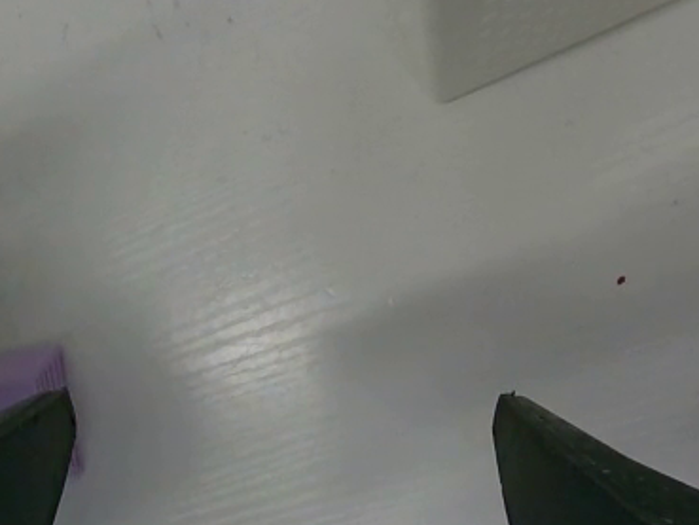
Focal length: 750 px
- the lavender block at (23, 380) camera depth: 26 centimeters.
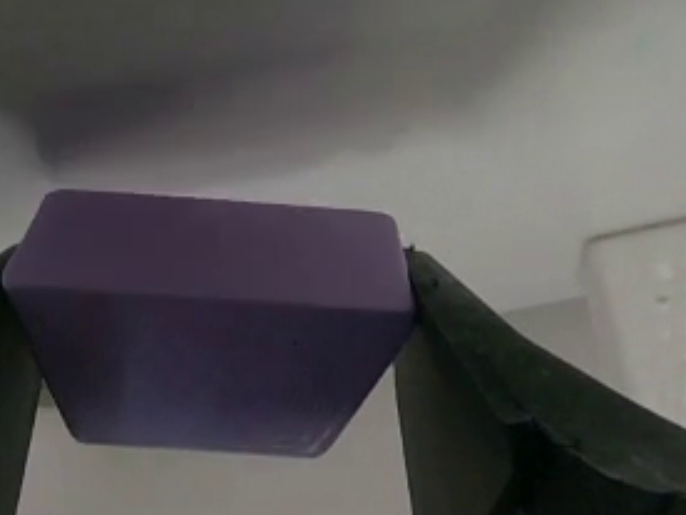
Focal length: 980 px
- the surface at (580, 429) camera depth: 8 centimeters.
